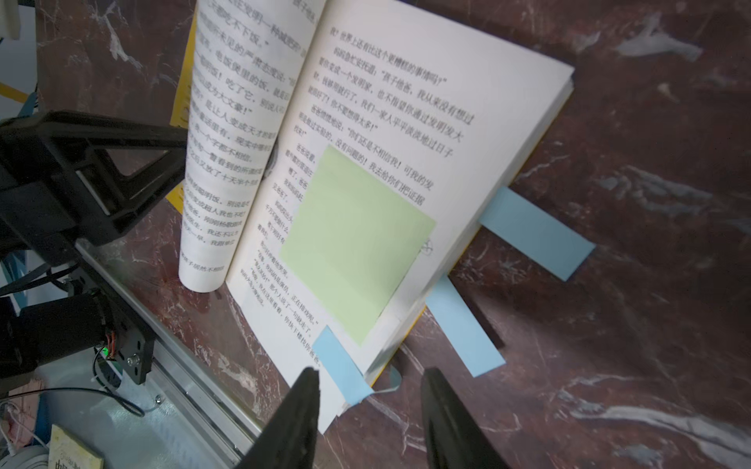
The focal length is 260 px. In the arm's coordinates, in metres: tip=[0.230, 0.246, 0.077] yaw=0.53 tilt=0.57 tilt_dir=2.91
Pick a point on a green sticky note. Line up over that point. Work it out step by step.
Green sticky note: pixel (357, 243)
Where the gripper would land: (409, 327)
Gap right in the picture ≈ -0.026 m
Gap up in the picture ≈ 0.041 m
Picture right, in the arm's axes = (cos(yaw), sin(yaw)) = (cos(0.53), sin(0.53)) = (0.863, 0.506)
Picture up, in the arm's axes = (-sin(yaw), cos(yaw)) = (-0.506, 0.863)
Move = gap right × picture right + gap up × picture up = -0.026 × (0.863, 0.506) + 0.041 × (-0.506, 0.863) = (-0.043, 0.022) m
Goal = tip + move = (0.230, 0.246) + (-0.043, 0.022) = (0.187, 0.268) m
Distance to move = √((-0.043)² + 0.022²) = 0.048 m
Lined up already (within 0.02 m)? 0.048 ≥ 0.02, so no
